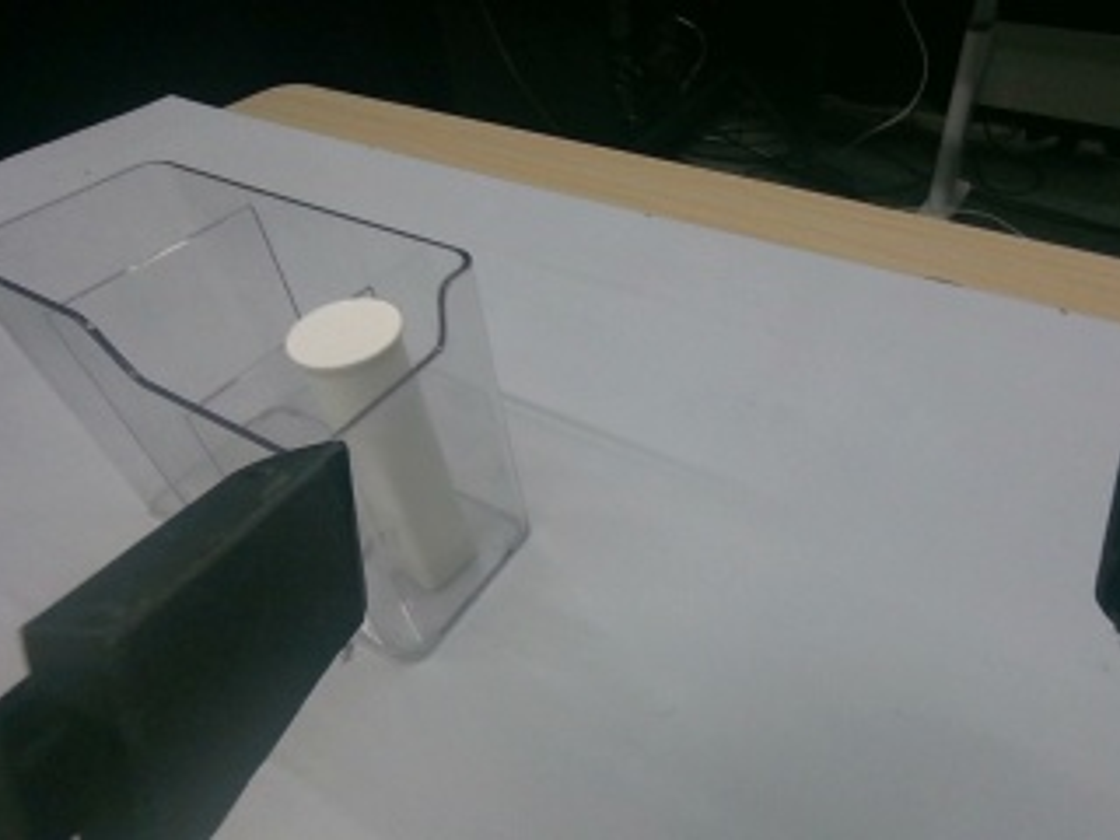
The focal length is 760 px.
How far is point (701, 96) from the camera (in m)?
1.834
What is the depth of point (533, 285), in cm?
34.9
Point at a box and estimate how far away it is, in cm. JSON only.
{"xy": [246, 372], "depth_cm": 25.9}
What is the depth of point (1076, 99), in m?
1.375
